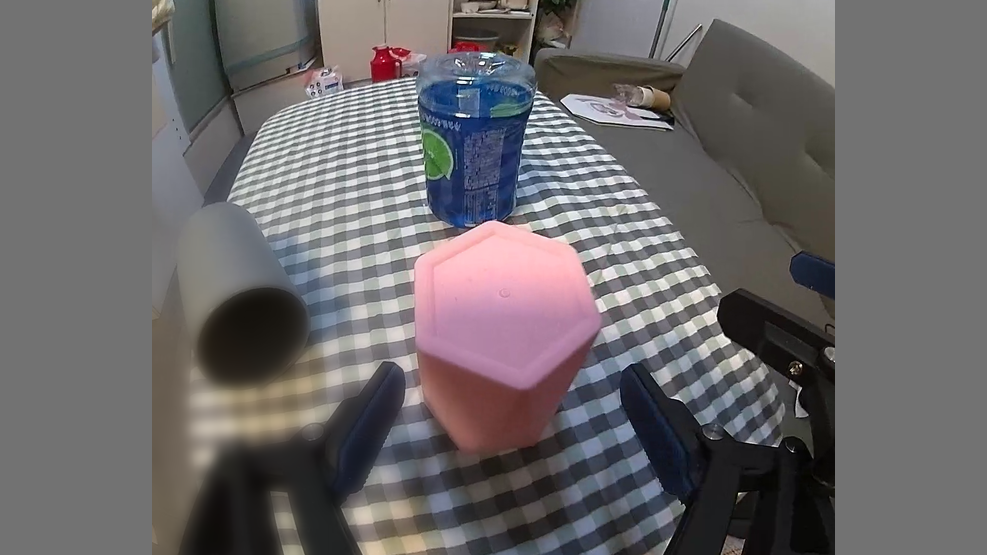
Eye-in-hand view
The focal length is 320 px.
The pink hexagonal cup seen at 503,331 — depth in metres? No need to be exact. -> Approx. 0.08 m
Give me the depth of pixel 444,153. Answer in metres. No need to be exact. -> Approx. 0.18 m
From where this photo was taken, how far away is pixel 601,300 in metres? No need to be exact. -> Approx. 0.20 m
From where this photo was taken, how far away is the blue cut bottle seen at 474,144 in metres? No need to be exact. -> Approx. 0.17 m
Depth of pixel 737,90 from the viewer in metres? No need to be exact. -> Approx. 0.63 m
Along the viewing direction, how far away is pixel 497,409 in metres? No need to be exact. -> Approx. 0.08 m
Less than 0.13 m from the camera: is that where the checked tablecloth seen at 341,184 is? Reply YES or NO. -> NO
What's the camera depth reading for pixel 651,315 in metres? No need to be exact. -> Approx. 0.19 m
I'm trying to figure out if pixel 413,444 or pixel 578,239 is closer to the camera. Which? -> Pixel 413,444
